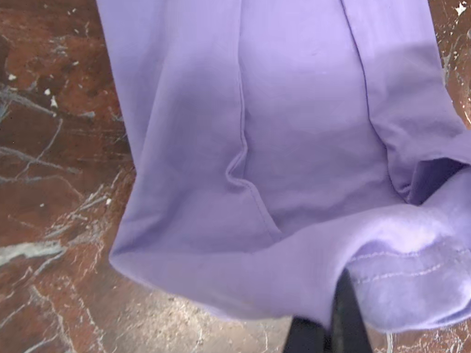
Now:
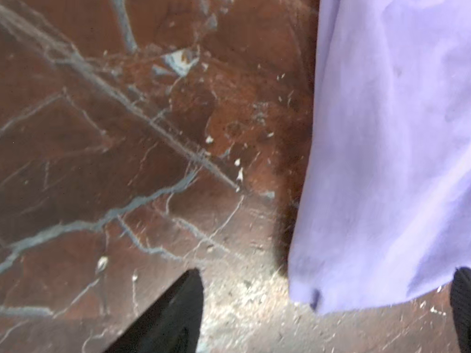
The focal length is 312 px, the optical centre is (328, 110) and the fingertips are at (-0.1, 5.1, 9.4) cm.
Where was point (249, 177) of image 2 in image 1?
[63, 102]
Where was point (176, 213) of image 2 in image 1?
out of view
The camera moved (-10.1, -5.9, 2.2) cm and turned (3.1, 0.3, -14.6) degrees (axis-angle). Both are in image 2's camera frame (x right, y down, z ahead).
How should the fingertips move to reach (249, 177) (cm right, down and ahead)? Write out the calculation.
Same point in image 1: (63, 102)
Lens distortion: small
With the camera's turn undone = (63, 102) rotated by (-3.1, -0.3, 14.6) degrees = (70, 52)
Parallax in x = 70 - 249 = -179 px
Pixels from centre = 70 - 328 = -258 px
Depth = (focal length × move right - pixels from centre × move ahead) / parallax = (312 × (-10.1) - (-258) × 2.2) / (-179) = (-3151.2 - (-567.6)) / (-179) = -2583.6 / (-179) = 14.4 cm
Right of the camera ≈ -3.7 cm
Down from the camera ≈ 2.9 cm
Offset = (right, down, depth) - fingertips = (-3.7, 2.9, 14.4) - (-0.1, 5.1, 9.4) = (-3.6, -2.2, 5.0) cm
Would the fingertips close on that exact spot? no
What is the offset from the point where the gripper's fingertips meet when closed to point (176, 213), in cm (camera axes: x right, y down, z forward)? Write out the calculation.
Same point in image 1: out of view, so can't triangulate
Depth by eye ≈ 13.1 cm
Right of the camera ≈ -6.4 cm
Down from the camera ≈ 4.0 cm
Offset = (right, down, depth) - fingertips = (-6.4, 4.0, 13.1) - (-0.1, 5.1, 9.4) = (-6.3, -1.1, 3.7) cm
Would the fingertips close on that exact spot? no
